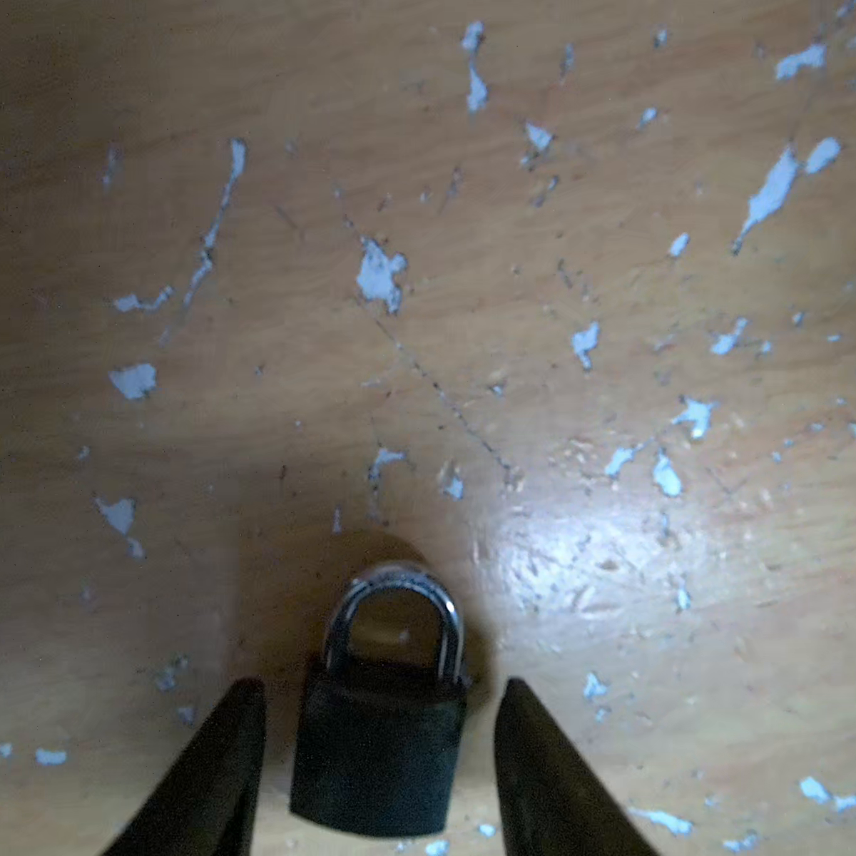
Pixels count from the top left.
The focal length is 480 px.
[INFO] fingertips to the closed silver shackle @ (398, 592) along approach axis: 1.3 cm
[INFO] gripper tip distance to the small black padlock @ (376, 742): 0.5 cm
